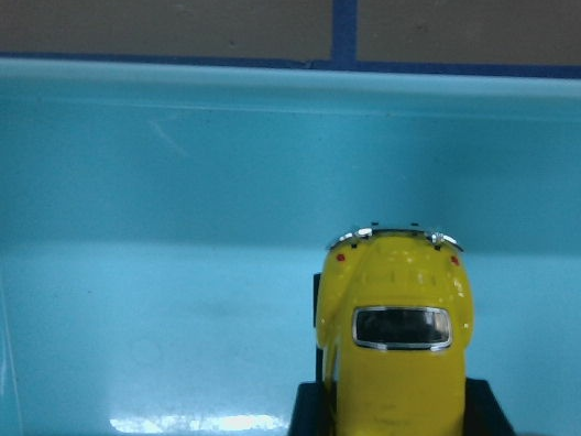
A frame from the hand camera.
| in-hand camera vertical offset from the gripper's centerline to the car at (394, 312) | Up: 3.9 cm. |
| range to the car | 13.3 cm. |
